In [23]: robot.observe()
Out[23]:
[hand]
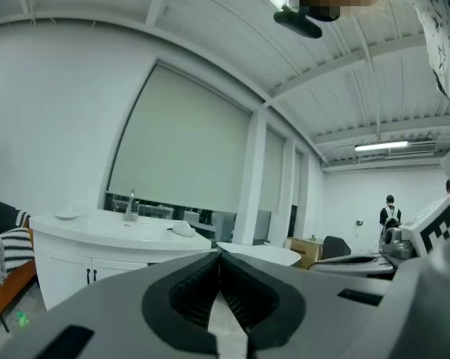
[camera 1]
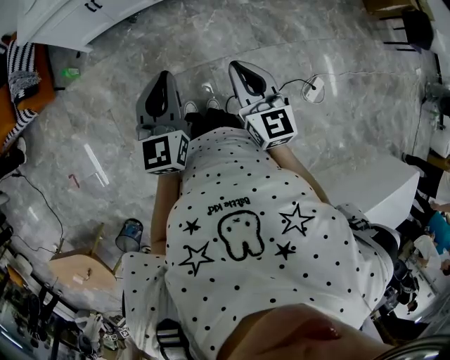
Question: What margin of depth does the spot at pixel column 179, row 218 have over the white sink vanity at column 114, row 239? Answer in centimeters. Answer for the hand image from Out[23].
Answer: Around 89 centimeters.

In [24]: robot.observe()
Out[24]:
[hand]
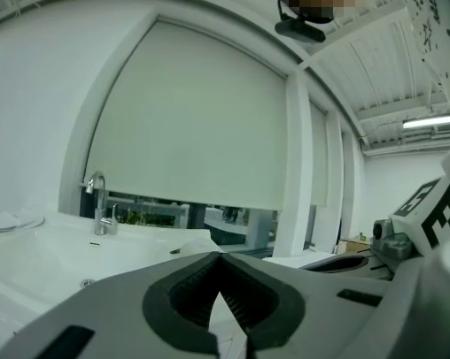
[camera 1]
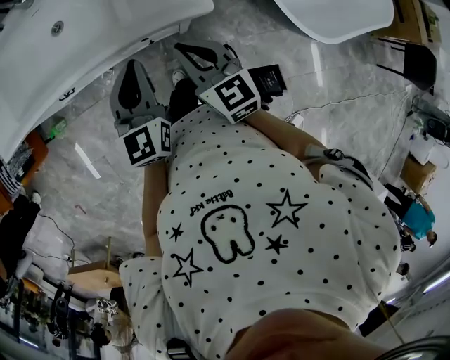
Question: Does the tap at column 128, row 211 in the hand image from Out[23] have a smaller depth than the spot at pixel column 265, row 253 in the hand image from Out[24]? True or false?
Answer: True.

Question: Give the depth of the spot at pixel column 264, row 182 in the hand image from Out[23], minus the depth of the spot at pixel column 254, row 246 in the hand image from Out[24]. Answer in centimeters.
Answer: 80 centimeters.

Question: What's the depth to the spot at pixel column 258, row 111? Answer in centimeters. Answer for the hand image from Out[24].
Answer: Around 110 centimeters.

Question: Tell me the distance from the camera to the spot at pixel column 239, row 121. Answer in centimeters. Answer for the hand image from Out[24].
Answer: Around 100 centimeters.

